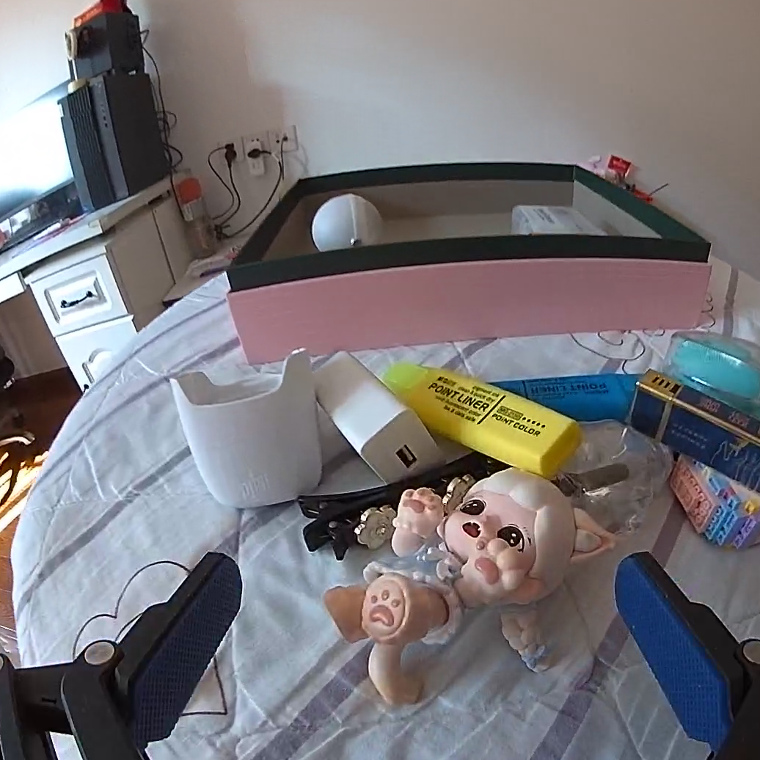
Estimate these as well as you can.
Mirror this picture across its horizontal midline: is the white cup now right or left of centre? Answer: left
If the white packet at [554, 221] and the white cup swapped places, on which side of the white packet at [554, 221] would the white cup then be in the image, left or right? Answer: right
Which side of the frame, right or left, would you cut away to lose the white ball while keeping the pig doll? Answer: left
Viewed from the camera, which direction does the white packet at [554, 221] move if it trades places with the white charger: left or right? Answer: left
Would the pig doll need a longer hook than the white ball to pull it in to the camera? Answer: no
To set a cup at the far right of the pair in the image, next to which object should it go, the pig doll or the white ball? Answer: the pig doll
